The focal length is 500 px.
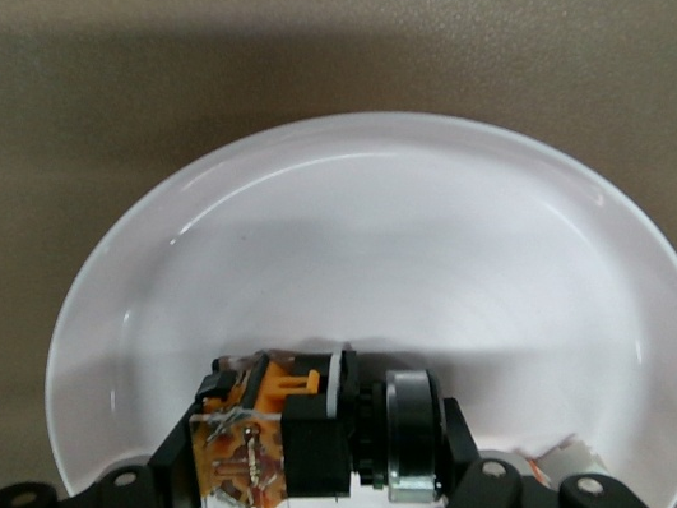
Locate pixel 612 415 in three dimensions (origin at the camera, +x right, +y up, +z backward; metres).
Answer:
(0.086, -0.051, -0.152)

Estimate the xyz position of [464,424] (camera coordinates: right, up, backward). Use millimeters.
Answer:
(35, -47, -135)

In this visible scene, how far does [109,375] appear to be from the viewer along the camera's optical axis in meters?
0.149

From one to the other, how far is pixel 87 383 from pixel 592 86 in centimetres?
16.1

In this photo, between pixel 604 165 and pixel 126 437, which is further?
pixel 126 437

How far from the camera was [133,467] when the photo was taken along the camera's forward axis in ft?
0.382

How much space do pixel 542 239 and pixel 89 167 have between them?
123 millimetres

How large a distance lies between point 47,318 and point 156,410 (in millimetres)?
43

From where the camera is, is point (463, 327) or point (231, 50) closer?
point (231, 50)

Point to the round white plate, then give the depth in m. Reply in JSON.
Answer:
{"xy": [455, 250], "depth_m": 0.136}

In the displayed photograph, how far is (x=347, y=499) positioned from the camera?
17.1 centimetres

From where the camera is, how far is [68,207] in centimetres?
13.7

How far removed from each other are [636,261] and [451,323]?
0.053 meters

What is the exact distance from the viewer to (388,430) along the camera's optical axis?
12.9 cm

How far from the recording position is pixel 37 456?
17.0 centimetres

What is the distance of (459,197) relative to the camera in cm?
12.9

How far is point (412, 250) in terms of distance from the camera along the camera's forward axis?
0.447ft
